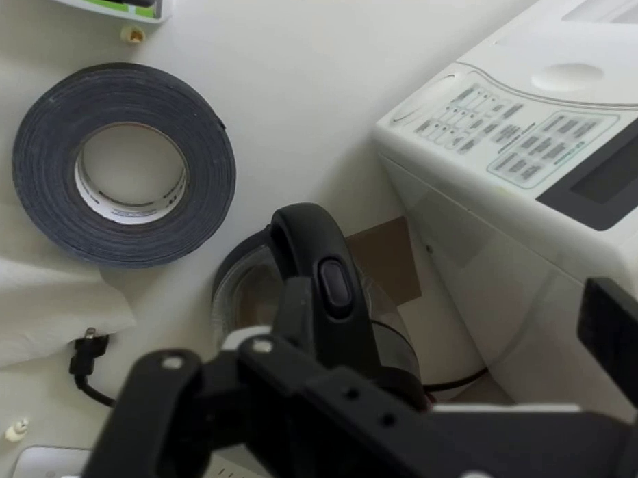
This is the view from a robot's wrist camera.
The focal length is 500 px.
Question: Give me the depth of pixel 573,427. Measure in centimeters.
Answer: Around 8.8 centimeters.

Question: What depth would a depth sensor at the camera report for pixel 513,275 (centimeters)?
Answer: Around 30.8 centimeters.

Question: Which sits in front relative to the camera, pixel 49,433 or pixel 328,20?
Answer: Pixel 328,20.

Question: Pixel 225,19 is how far from the camera (centimeters)?
Answer: Around 40.0 centimeters.

Question: Estimate the camera's range to pixel 51,407. Measure in centimeters.
Answer: Around 48.0 centimeters.

Question: Measure the straight-line distance from pixel 49,433 to pixel 51,407. Measure in centimeters.
Answer: Around 2.9 centimeters.

Question: Work out how far pixel 573,427 is from pixel 457,238. Measure in centimeters.
Answer: Around 29.5 centimeters.

Question: Tell me how far into the scene pixel 457,238 sits, measured from the camera. Measure in centimeters.
Answer: Around 37.6 centimeters.

